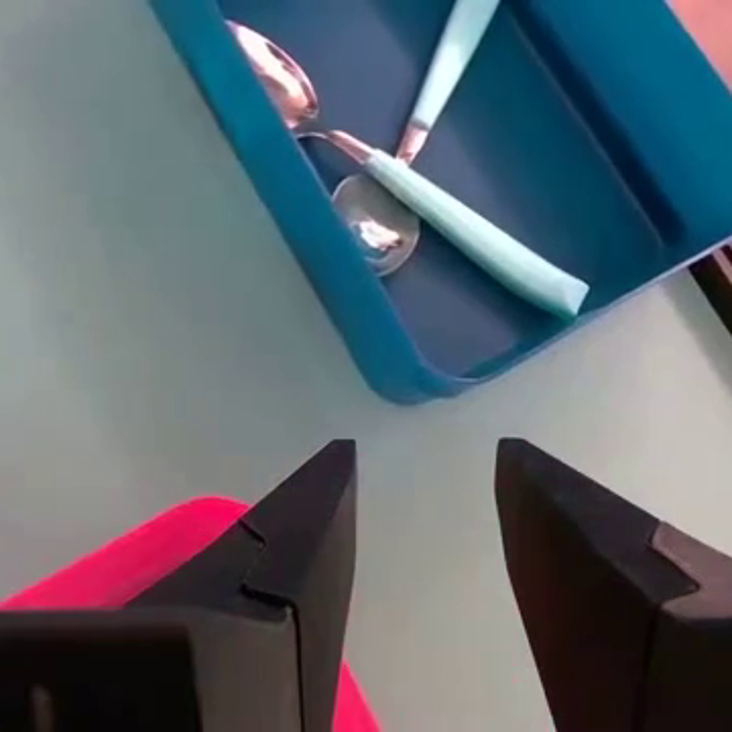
| the blue bin located at (x=596, y=143) L-R distance from jaws | Right by 9.8 centimetres. |
| tool tip to the blue bin located at (x=596, y=143) along axis | 25.5 centimetres. |
